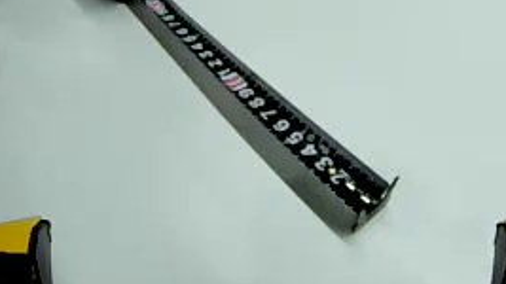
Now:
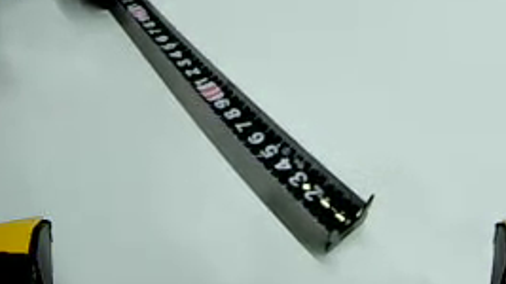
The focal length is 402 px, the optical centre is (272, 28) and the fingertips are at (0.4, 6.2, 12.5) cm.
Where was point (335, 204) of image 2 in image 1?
[361, 186]
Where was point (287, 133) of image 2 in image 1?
[310, 120]
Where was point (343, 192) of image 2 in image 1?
[368, 174]
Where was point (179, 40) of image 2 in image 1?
[199, 33]
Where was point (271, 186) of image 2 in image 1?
[298, 171]
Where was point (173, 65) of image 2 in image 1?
[195, 56]
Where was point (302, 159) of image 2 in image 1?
[327, 145]
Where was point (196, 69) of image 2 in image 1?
[218, 60]
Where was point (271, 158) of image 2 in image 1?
[297, 144]
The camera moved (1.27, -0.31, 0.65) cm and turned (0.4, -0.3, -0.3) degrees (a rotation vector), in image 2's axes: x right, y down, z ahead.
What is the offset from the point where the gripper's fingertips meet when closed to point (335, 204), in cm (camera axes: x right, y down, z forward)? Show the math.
Match in image 1: (361, 186)
Lens distortion: noticeable, but triangulation still works here
Corrected for the turn = (361, 186) rotated by (-0.4, 0.3, 0.3) degrees = (363, 190)
Shift in x = 363 - 335 = 28 px
Pixels from centre = 363 - 272 = 91 px
Depth = (focal length · move right - pixels from centre · move ahead) / shift = (402 · 1.27 - 91 · 0.65) / 28 = (510.54 - 59.15) / 28 = 451.39 / 28 = 16.1 cm
Right of the camera ≈ 2.7 cm
Down from the camera ≈ 7.6 cm
Offset = (right, down, depth) - fingertips = (2.7, 7.6, 16.1) - (0.4, 6.2, 12.5) = (2.3, 1.4, 3.6) cm
Would closing now pinch that exact spot? no
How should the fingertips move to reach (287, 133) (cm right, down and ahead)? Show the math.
Match in image 1: (310, 120)
Lens distortion: small
Corrected for the turn = (310, 120) rotated by (-0.4, 0.3, 0.3) degrees = (312, 123)
Shift in x = 312 - 287 = 25 px
Pixels from centre = 312 - 272 = 40 px
Depth = (focal length · move right - pixels from centre · move ahead) / shift = (402 · 1.27 - 40 · 0.65) / 25 = (510.54 - 26) / 25 = 484.54 / 25 = 19.4 cm
Right of the camera = (x - centre x) · depth / focal length = (287 - 272) · 19.4 / 402 = 0.7 cm
Down from the camera = (y - centre y) · depth / focal length = (133 - 28) · 19.4 / 402 = 5.1 cm
Offset = (right, down, depth) - fingertips = (0.7, 5.1, 19.4) - (0.4, 6.2, 12.5) = (0.3, -1.1, 6.9) cm
Would closing now pinch that exact spot? no
